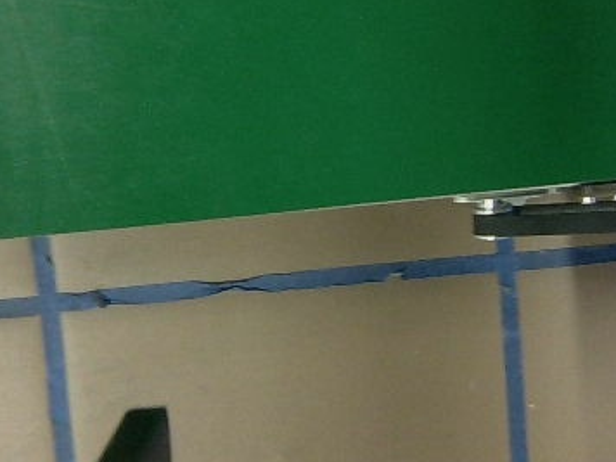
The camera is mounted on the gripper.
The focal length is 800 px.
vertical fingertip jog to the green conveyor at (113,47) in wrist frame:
2.8 inches up
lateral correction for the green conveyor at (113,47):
left
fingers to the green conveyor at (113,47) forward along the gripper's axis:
7.3 inches
